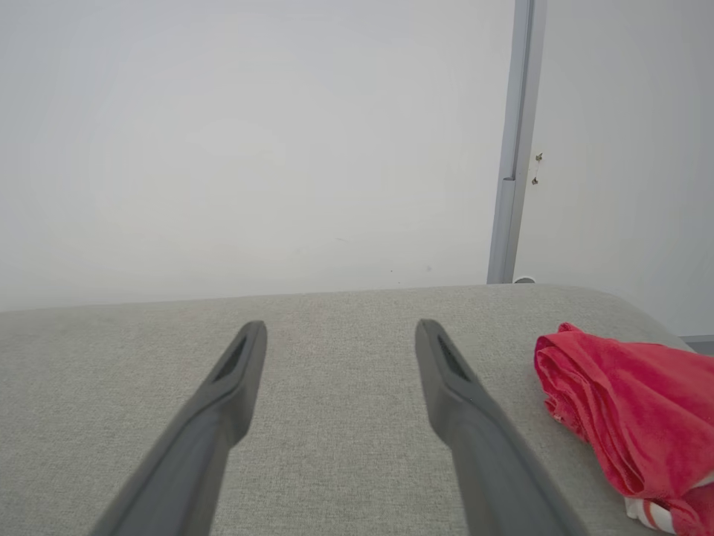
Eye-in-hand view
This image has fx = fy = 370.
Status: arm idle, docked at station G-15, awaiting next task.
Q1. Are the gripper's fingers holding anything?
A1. No, there is nothing between the fingers.

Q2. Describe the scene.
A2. Two dark grey gripper fingers reach over a grey, fabric-like surface. A bundle of red cloth lies at the right edge, with some white showing underneath. Behind it are plain pale walls with a grey vertical strip.

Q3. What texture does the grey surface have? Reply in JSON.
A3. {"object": "grey surface", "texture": "fine, speckled fabric-like weave"}

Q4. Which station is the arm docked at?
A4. Station G-15

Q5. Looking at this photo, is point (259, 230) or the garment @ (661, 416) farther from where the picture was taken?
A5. Point (259, 230).

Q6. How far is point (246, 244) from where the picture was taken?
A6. 0.640 m.

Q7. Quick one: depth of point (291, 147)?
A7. 0.572 m.

